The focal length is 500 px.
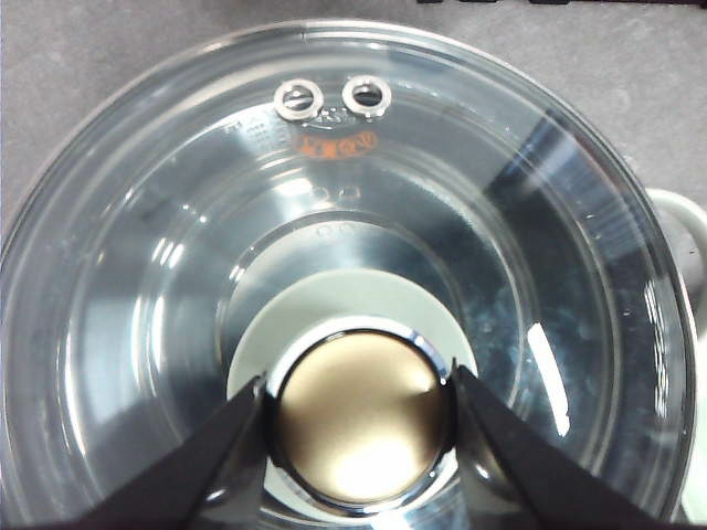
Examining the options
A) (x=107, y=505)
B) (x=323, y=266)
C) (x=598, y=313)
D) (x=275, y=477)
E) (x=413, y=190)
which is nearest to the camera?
(x=107, y=505)

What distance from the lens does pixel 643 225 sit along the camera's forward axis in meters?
0.180

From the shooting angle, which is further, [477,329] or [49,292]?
[477,329]

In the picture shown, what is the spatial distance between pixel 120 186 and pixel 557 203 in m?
0.161

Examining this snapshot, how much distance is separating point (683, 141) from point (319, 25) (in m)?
0.267

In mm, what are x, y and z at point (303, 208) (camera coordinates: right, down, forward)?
(-32, -28, 245)

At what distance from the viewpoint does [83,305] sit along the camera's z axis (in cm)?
19.0

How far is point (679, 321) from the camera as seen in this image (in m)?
0.177

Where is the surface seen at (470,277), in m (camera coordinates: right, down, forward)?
(0.052, 0.007, 0.257)

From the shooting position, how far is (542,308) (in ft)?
0.755

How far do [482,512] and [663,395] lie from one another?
0.119 metres

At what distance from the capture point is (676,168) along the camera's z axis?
0.323 meters

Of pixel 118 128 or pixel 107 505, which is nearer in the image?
pixel 107 505

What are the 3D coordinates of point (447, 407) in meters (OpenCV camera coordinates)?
(0.018, 0.032, 0.112)

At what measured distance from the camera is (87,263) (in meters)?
0.186

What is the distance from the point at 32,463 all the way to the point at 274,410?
4.67 inches

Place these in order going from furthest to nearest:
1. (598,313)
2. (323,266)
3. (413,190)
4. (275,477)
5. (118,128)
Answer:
1. (323,266)
2. (413,190)
3. (598,313)
4. (118,128)
5. (275,477)

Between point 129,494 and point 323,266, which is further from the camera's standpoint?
point 323,266

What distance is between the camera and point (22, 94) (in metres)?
0.306

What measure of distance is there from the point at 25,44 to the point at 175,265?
19.8cm

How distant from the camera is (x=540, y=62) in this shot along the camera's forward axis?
321mm

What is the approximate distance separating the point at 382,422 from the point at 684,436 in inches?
4.87

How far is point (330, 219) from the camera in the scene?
0.252 m
